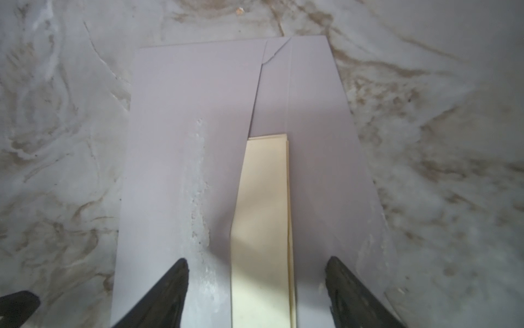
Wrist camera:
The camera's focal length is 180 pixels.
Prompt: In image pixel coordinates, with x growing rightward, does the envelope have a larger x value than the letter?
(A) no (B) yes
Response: (A)

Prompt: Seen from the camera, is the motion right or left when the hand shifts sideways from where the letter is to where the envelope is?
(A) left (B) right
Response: (A)

